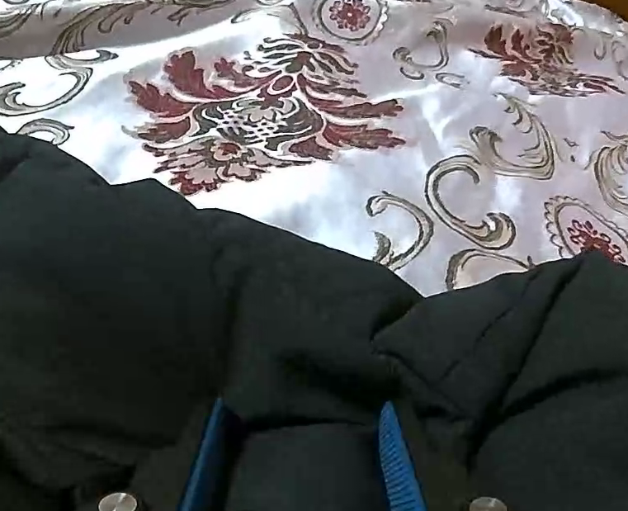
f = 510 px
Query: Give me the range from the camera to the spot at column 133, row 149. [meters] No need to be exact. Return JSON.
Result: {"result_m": 0.24}
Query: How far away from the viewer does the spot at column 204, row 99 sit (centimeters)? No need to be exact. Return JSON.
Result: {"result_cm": 28}
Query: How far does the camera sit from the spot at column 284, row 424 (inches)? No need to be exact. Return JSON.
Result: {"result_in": 4}
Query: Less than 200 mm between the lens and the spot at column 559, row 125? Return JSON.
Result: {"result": false}
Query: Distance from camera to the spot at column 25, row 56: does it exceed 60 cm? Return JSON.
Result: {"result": false}
